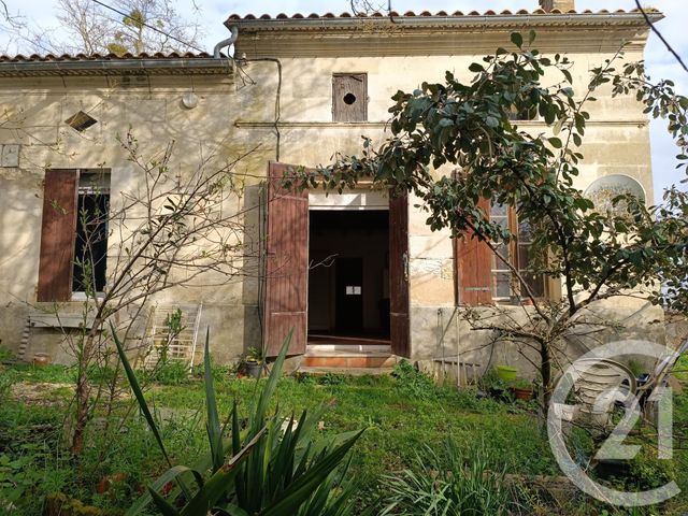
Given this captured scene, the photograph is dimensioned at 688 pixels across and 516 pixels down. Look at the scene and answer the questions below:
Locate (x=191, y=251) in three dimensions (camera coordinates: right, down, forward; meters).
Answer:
(-2.18, -0.10, 6.53)

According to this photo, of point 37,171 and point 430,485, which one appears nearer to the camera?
point 430,485

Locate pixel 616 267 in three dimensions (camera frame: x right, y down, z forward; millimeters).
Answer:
(1367, 46, 2285)

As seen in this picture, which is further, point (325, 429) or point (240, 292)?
point (240, 292)

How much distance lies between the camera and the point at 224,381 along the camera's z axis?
5652 mm

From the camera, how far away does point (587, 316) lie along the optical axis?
5.48 metres

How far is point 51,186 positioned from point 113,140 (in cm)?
113

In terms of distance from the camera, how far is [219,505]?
5.49 ft

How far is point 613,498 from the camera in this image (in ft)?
7.89

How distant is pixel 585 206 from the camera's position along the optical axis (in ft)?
7.17

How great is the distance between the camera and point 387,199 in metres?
6.76

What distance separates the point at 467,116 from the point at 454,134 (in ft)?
0.29

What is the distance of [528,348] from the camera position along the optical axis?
6211mm

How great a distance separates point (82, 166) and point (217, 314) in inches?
118

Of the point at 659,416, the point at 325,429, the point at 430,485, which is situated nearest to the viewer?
the point at 430,485

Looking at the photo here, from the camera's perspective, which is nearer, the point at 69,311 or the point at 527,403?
the point at 527,403

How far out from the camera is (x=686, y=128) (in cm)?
248

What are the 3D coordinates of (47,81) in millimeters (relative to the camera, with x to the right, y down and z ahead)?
(-4408, -2632, 6781)

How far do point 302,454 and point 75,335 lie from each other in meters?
5.32

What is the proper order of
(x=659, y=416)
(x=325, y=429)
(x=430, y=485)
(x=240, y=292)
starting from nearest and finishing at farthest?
1. (x=430, y=485)
2. (x=659, y=416)
3. (x=325, y=429)
4. (x=240, y=292)

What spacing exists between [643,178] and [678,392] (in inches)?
114

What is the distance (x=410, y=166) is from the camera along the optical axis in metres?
2.34

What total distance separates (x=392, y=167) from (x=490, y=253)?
14.9 ft
